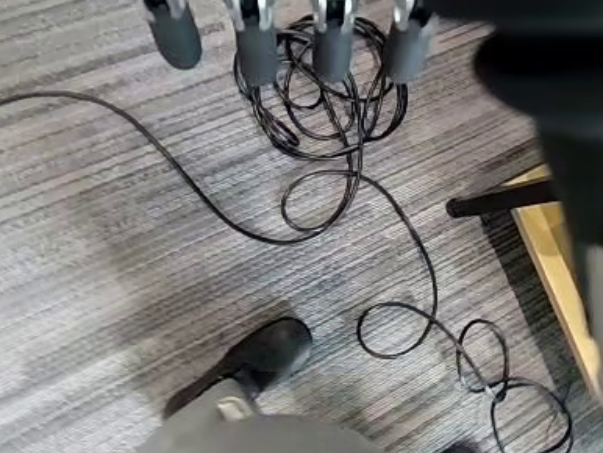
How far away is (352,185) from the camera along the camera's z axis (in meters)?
0.642

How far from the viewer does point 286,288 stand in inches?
23.94

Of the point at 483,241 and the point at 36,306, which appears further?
the point at 483,241

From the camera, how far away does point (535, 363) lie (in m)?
0.693

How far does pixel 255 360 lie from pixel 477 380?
1.063 ft

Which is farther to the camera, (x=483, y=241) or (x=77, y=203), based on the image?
(x=483, y=241)

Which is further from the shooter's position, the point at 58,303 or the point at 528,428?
the point at 528,428

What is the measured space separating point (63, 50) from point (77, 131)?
9.4 centimetres

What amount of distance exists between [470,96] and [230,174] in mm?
368

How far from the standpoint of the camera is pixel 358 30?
0.663 metres

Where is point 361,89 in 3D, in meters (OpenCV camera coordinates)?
(0.082, -0.187, 0.660)

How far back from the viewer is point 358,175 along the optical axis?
0.631m

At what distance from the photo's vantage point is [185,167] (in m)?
0.583

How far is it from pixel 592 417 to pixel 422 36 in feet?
2.513

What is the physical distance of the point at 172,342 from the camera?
22.26 inches

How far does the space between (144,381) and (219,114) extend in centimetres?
32.9

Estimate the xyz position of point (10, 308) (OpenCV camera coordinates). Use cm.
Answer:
(-31.3, 8.8, 52.5)

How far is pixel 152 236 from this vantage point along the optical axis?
1.861 feet

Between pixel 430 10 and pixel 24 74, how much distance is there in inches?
23.32

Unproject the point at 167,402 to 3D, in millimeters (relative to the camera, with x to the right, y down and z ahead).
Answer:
(-154, 202, 558)

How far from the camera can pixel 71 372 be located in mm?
537
